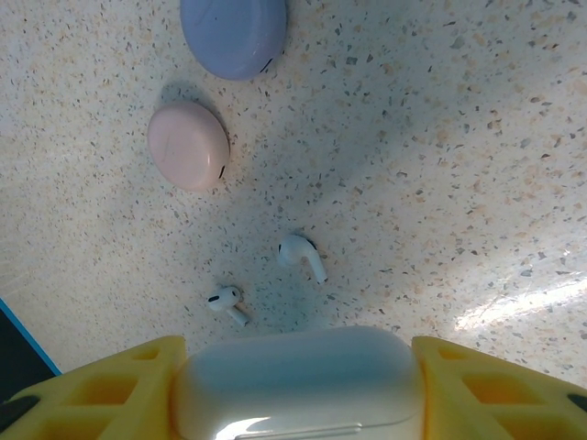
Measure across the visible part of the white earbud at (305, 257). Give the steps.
Actual span ≈ 2.7 cm
Edge pixels: (279, 245), (323, 266)
Span in pixels = √((323 − 279)² + (266 − 245)²) = 49 px
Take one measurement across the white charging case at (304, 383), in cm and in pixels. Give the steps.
Actual span ≈ 5.4 cm
Edge pixels: (173, 383), (423, 383)
Span in pixels = 423 − 173 = 250 px
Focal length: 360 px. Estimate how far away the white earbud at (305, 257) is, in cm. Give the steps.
Depth = focal length × actual span ÷ span in pixels = 360 × 2.7 ÷ 49 = 19.8 cm
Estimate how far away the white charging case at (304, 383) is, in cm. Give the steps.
Depth = focal length × actual span ÷ span in pixels = 360 × 5.4 ÷ 250 = 7.8 cm
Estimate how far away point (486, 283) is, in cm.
15.7
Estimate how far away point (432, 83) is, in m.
0.136
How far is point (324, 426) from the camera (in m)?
0.075
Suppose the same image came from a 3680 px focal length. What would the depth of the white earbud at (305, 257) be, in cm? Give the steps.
Depth = focal length × actual span ÷ span in pixels = 3680 × 2.7 ÷ 49 = 202.8 cm
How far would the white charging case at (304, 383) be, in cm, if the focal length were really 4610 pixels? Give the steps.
Depth = focal length × actual span ÷ span in pixels = 4610 × 5.4 ÷ 250 = 99.6 cm
